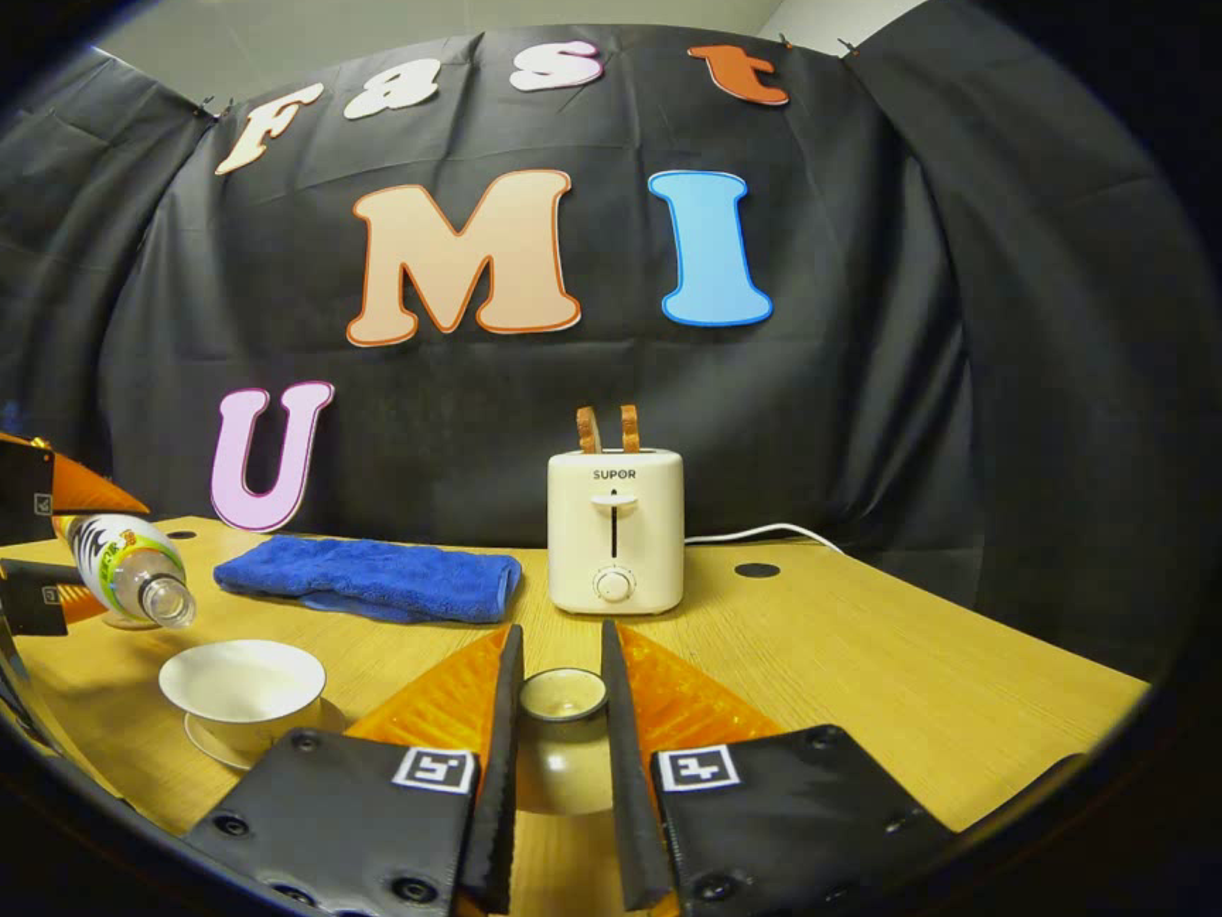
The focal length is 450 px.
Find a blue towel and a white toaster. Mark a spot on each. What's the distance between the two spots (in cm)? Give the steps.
Blue towel: at (374, 579), depth: about 38.9 cm
White toaster: at (613, 490), depth: about 38.7 cm
Difference in the image plane: about 24.9 cm
Depth difference = 38.9 - 38.7 = 0.2 cm
Distance = sqrt(difference in the image plane^2 + depth difference^2) = sqrt(24.9^2 + 0.2^2) = 24.9 cm
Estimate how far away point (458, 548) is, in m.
0.692
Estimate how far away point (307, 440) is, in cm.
69.2
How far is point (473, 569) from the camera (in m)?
0.432
